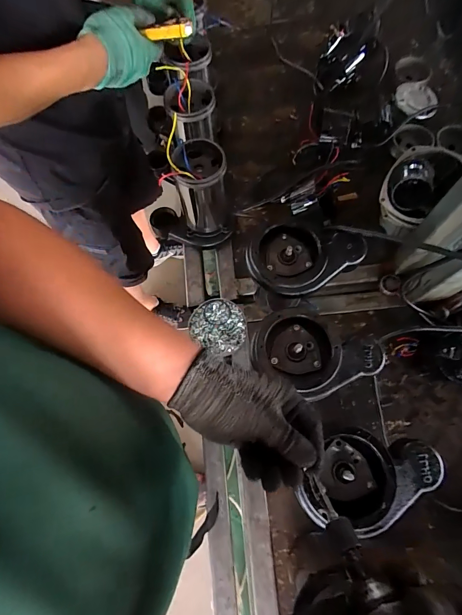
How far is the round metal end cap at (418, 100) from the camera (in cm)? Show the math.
Endpoints: (394, 100), (437, 100)
True size ≈ 10.0 cm
Size in pixels = 437 - 394 = 43 px
Focal length ≈ 330 px
Distance from the camera = focal length · true size / size in pixels = 330 · 10.0 / 43 = 76.7 cm
